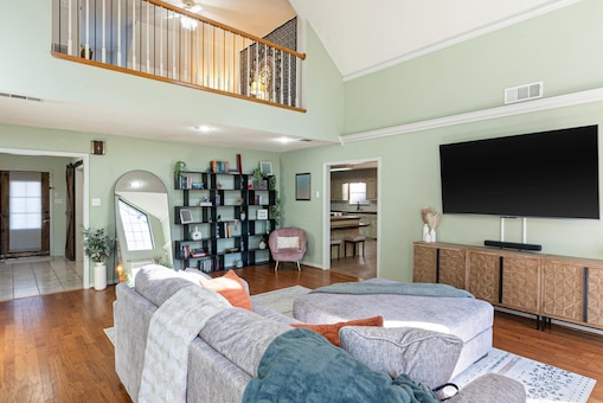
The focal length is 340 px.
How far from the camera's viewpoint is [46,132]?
4.85m

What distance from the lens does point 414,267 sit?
4.72m

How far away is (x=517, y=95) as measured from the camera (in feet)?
13.2

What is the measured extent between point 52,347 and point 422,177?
15.5 ft

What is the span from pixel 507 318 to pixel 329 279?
8.44ft

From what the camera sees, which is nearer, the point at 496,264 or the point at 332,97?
the point at 496,264

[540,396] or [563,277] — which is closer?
[540,396]

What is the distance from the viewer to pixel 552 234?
12.4ft

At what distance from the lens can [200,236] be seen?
6.21 meters

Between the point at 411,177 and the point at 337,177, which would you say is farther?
the point at 337,177

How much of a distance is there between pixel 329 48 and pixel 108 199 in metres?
4.39

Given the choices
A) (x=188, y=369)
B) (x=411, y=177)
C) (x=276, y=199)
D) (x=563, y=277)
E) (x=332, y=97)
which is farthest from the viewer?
(x=276, y=199)

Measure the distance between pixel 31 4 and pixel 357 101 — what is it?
441 centimetres

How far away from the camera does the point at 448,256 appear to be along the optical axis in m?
4.30

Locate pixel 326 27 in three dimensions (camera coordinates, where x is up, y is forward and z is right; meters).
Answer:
(2.86, 5.64, 0.41)

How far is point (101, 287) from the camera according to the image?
16.6 feet

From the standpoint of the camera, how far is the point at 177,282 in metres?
2.11

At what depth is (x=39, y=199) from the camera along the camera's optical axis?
7.71 m

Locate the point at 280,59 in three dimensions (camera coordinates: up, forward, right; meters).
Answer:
(2.45, 5.94, -0.37)

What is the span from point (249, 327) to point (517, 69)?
4326 millimetres

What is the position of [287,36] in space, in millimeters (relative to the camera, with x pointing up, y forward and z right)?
(3033, 6290, -263)

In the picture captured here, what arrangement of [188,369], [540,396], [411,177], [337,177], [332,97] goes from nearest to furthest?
[188,369] < [540,396] < [411,177] < [332,97] < [337,177]

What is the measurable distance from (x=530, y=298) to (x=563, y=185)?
123 cm
